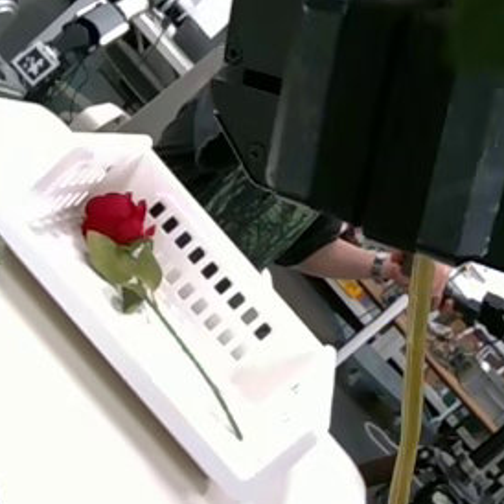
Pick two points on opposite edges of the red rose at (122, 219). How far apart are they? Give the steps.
Actual size ≈ 6.5 cm
Opposite edges: (83, 219), (144, 219)
Size in pixels = 144 − 83 = 61 px
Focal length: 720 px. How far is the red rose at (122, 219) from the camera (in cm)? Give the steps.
Distance from the camera = focal length × actual size / size in pixels = 720 × 6.5 / 61 = 76.7 cm
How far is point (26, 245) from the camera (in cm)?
63.5
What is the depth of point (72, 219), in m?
0.793
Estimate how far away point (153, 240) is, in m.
0.884
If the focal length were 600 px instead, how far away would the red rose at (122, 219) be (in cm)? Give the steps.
Distance from the camera = focal length × actual size / size in pixels = 600 × 6.5 / 61 = 63.9 cm
